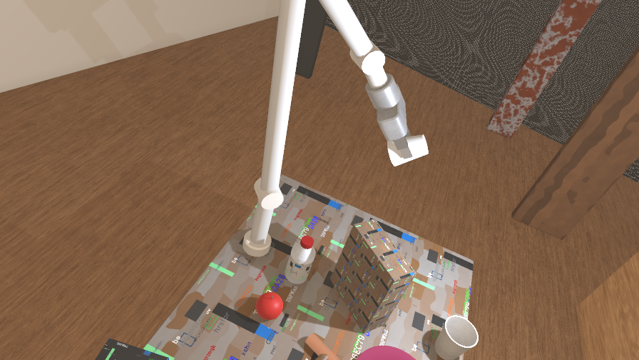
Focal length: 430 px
larger camera distance the spot at pixel (120, 253) or the cup at (459, 334)	spot at pixel (120, 253)
estimated depth of the box at (371, 275) (meters)	0.94
camera-to-spot at pixel (156, 302) distance (meters)	1.63
3D dist the cup at (459, 334) to the bottle at (300, 261) (meters)	0.42
the bottle at (300, 261) camera distance (meters)	1.01
depth to the spot at pixel (458, 178) (meters)	2.76
the spot at pixel (257, 211) distance from viewpoint (meters)	1.02
